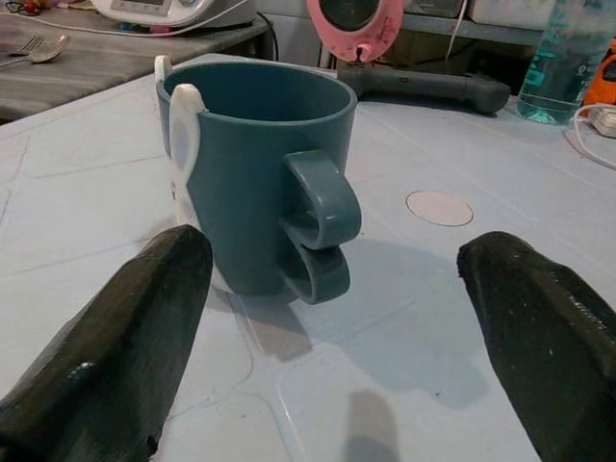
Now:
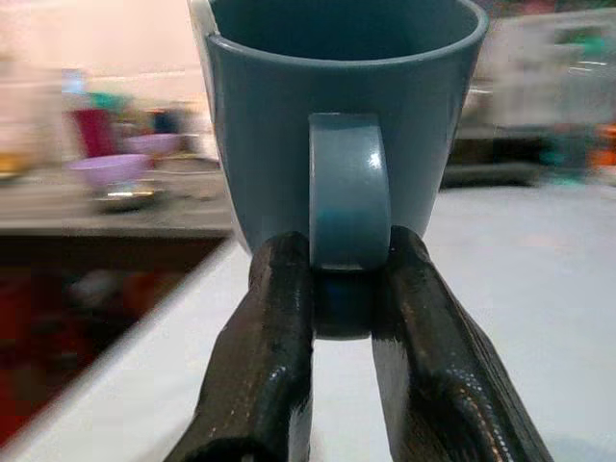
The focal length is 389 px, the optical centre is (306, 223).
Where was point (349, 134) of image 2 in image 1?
moved
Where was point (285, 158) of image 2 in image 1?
moved
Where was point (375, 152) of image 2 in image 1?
moved
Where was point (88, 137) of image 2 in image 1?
out of view
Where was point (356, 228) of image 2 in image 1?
moved
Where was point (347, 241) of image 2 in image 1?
moved
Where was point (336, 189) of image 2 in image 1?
moved
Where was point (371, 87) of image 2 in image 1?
moved
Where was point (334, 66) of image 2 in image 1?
moved
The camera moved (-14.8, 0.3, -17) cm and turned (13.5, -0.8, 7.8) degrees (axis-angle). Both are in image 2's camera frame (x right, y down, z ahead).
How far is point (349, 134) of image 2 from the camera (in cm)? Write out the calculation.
Match in image 1: it moved, so can't triangulate
Estimated depth ≈ 8.2 cm
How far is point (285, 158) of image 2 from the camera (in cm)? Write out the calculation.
Match in image 1: it moved, so can't triangulate
Estimated depth ≈ 9.3 cm
